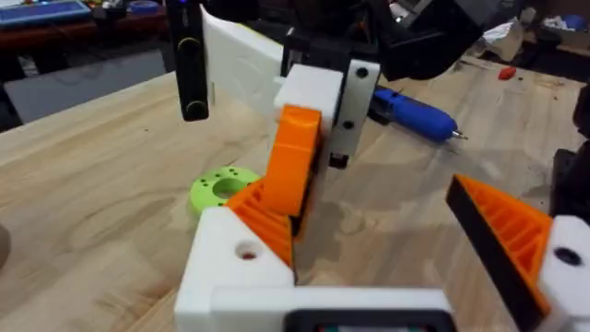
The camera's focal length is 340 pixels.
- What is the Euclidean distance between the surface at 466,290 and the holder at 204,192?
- about 29.3 centimeters
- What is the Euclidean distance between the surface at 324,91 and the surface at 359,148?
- about 34.5 centimeters
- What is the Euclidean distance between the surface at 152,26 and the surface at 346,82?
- about 153.3 centimeters
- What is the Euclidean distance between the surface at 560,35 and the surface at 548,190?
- about 164.3 centimeters
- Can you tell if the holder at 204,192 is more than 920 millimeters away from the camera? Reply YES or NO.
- NO
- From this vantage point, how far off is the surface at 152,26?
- about 147.6 centimeters
